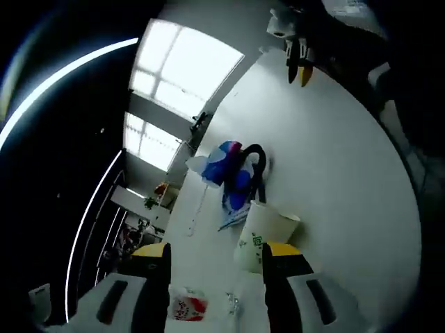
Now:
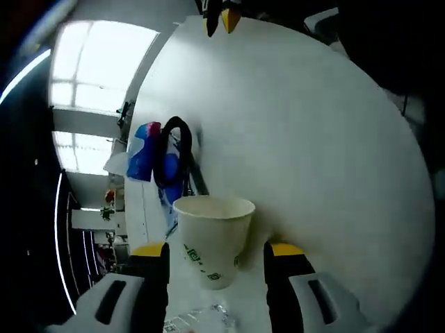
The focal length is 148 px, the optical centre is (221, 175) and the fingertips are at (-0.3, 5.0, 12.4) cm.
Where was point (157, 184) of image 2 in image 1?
[225, 190]
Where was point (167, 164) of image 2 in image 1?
[239, 178]
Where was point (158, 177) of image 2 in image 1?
[228, 185]
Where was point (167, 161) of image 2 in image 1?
[240, 175]
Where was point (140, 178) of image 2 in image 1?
[213, 181]
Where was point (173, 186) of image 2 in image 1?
[238, 195]
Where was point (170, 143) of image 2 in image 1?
[246, 162]
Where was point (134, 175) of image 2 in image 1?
[209, 177]
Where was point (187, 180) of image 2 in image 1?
[253, 193]
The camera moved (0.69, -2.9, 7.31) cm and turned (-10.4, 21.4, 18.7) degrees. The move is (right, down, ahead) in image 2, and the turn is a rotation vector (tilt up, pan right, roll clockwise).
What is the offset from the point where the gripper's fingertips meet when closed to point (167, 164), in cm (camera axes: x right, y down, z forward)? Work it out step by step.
Match in image 1: (239, 178)
Lens distortion: too large to triangulate
Depth by eye ≈ 27.4 cm
Right of the camera ≈ -10.5 cm
Down from the camera ≈ -2.2 cm
From the fingertips = (right, down, depth) − fingertips = (-10.5, -2.2, 27.4) − (-0.3, 5.0, 12.4) = (-10.2, -7.2, 15.0) cm
Between the fingers? no
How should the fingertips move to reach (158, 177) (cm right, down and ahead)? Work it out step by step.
Match in image 1: (228, 185)
Lens distortion: too large to triangulate
Depth by eye ≈ 28.1 cm
Right of the camera ≈ -12.8 cm
Down from the camera ≈ 0.3 cm
From the fingertips = (right, down, depth) − fingertips = (-12.8, 0.3, 28.1) − (-0.3, 5.0, 12.4) = (-12.5, -4.7, 15.7) cm
Between the fingers? no
